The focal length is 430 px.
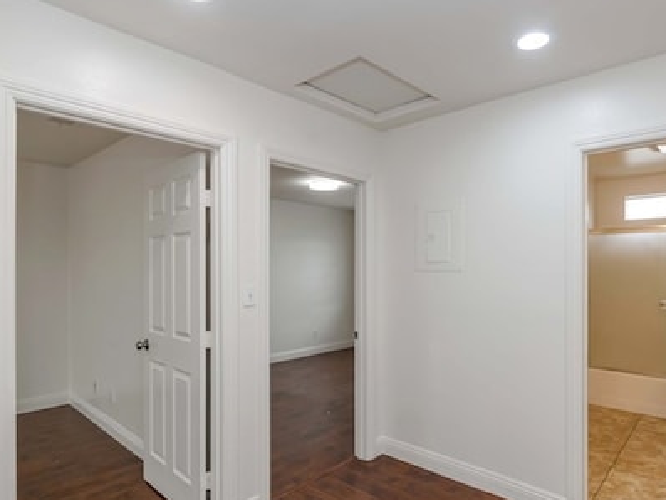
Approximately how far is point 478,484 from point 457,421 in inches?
15.7

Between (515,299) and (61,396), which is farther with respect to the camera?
(61,396)

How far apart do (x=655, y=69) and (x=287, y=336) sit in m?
5.94

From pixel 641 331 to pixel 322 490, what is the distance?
11.6 feet

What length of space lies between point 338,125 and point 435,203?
86cm

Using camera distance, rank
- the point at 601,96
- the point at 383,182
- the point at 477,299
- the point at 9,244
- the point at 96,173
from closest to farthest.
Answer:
the point at 9,244, the point at 601,96, the point at 477,299, the point at 383,182, the point at 96,173

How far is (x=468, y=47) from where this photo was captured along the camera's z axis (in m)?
2.07

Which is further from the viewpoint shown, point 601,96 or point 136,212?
point 136,212

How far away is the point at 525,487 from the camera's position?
7.86ft

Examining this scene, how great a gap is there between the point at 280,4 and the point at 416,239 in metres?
1.74

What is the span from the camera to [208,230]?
2.50 meters

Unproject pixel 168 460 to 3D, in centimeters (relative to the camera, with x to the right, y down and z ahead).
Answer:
(-97, 129, 272)

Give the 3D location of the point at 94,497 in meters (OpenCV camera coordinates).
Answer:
(-1.45, 1.55, 2.83)

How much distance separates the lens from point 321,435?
375 centimetres

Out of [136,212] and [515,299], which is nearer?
[515,299]

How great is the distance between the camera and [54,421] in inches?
169

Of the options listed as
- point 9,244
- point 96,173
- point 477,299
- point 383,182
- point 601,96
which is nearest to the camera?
point 9,244

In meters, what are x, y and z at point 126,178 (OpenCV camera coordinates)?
(-1.60, -0.55, 3.74)

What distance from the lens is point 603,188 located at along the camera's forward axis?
15.5ft

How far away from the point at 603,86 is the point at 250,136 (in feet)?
6.39

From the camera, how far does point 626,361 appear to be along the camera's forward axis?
13.3 ft

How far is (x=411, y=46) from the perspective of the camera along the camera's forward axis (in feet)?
6.88

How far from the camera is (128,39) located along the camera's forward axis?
2.17 meters
